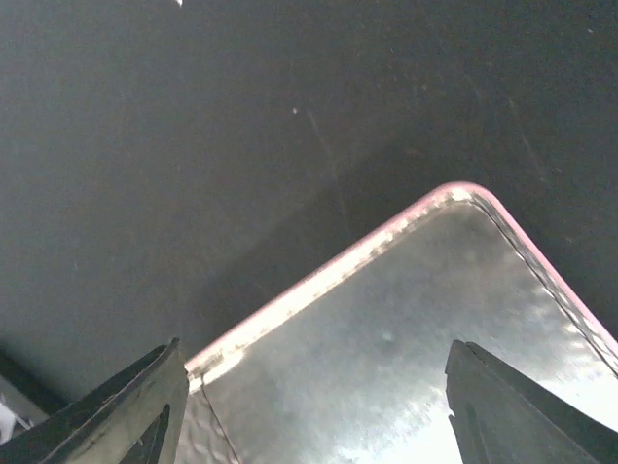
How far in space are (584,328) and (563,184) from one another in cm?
5.7

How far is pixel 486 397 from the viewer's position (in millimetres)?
74

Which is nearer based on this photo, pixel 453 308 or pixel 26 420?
pixel 453 308

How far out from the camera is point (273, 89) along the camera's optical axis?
20.3 cm

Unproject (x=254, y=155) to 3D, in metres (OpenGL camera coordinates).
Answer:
(-0.029, 0.041, -0.205)

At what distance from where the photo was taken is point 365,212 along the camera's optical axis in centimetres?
18.1

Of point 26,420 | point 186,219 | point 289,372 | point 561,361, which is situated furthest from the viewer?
point 26,420

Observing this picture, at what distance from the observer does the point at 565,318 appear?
5.82 inches

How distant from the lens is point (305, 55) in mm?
197

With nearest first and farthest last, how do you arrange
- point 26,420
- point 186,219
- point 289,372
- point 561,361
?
point 561,361 < point 289,372 < point 186,219 < point 26,420

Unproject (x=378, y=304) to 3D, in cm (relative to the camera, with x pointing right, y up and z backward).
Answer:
(3.2, -3.3, -17.5)

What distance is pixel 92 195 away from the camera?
249mm

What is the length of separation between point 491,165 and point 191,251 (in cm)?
16.0

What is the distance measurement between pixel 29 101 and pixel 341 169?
251 millimetres

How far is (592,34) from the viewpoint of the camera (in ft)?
0.497

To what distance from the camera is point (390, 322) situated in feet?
0.567

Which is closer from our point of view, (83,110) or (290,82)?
(290,82)

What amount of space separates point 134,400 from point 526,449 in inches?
2.67

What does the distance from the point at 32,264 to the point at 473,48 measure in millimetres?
307

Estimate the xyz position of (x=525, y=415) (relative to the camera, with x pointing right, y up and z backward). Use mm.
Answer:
(35, -30, -61)

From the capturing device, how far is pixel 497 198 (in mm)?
160

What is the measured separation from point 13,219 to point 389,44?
0.288 metres

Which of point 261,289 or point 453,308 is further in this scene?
point 261,289
